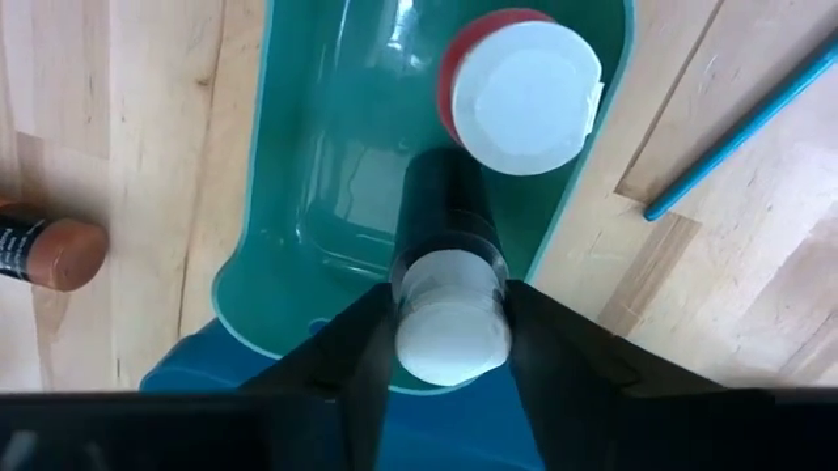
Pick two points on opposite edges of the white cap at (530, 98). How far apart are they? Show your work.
Real size ~ 2.6 cm
Endpoints: (453, 98), (599, 98)
Size in the image = 599 - 453 = 146 px
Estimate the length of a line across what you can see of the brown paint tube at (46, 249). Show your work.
Real size ~ 3.0 cm
Endpoints: (37, 284), (55, 219)
Size in the image = sqrt((55 - 37)**2 + (284 - 219)**2) = 67 px
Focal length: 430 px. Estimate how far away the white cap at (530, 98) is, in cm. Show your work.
Depth = focal length * real size / size in the image = 430 * 2.6 / 146 = 7.7 cm
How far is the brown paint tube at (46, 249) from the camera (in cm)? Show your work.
Depth = focal length * real size / size in the image = 430 * 3.0 / 67 = 19.3 cm
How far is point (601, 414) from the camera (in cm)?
6.4
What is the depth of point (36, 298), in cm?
23.5
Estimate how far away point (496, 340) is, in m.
0.09
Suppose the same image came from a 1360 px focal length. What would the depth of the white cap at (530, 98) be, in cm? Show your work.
Depth = focal length * real size / size in the image = 1360 * 2.6 / 146 = 24.2 cm
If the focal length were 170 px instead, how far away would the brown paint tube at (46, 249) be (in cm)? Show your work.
Depth = focal length * real size / size in the image = 170 * 3.0 / 67 = 7.6 cm
